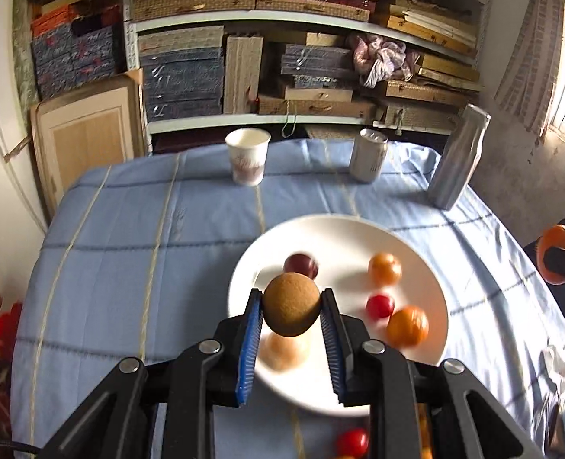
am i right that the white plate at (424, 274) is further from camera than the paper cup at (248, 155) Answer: no
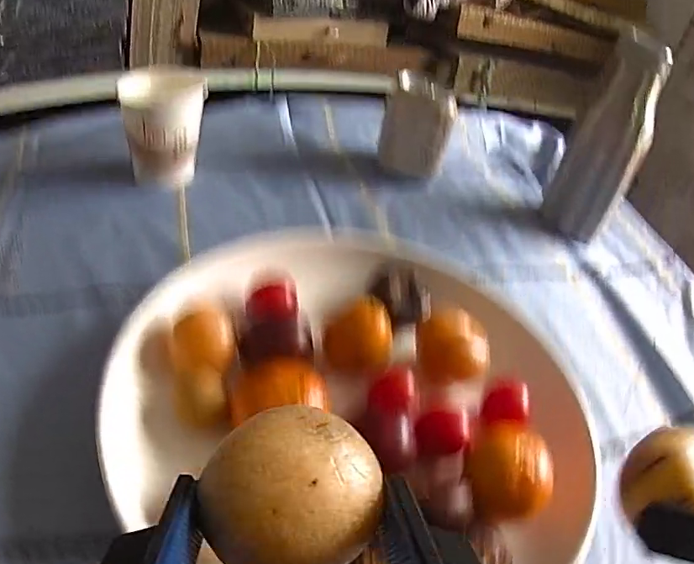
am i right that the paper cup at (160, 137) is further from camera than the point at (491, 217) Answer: no
